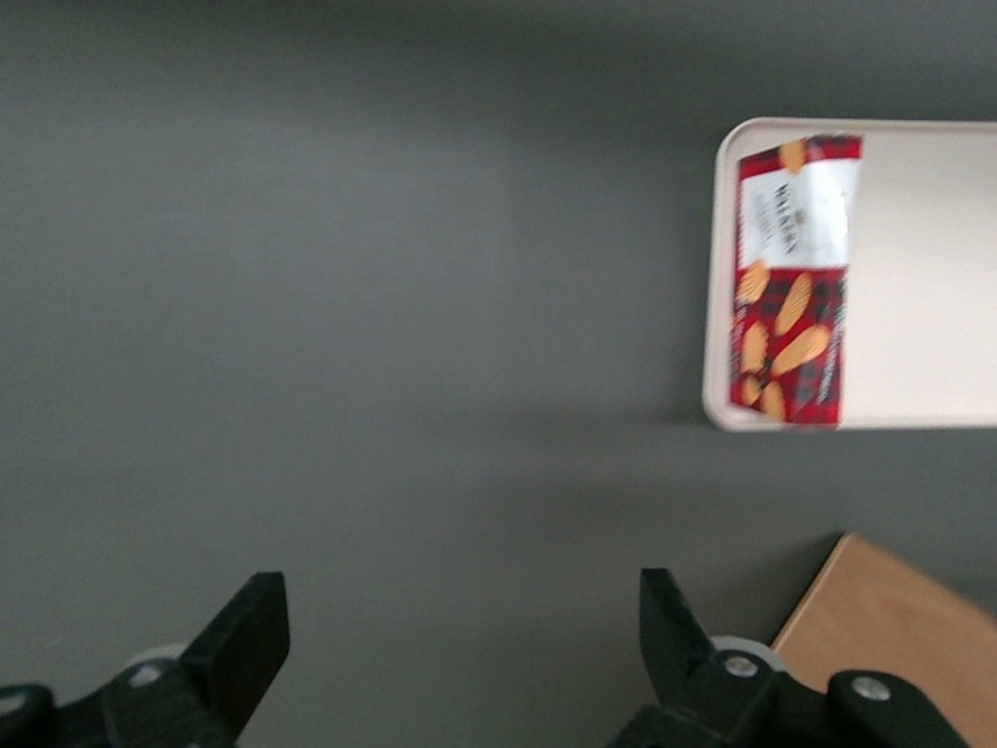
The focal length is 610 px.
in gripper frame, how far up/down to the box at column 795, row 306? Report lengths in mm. Move 60 mm up.
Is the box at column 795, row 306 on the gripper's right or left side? Right, no doubt.
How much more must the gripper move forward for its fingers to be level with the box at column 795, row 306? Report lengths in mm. About 304 mm.
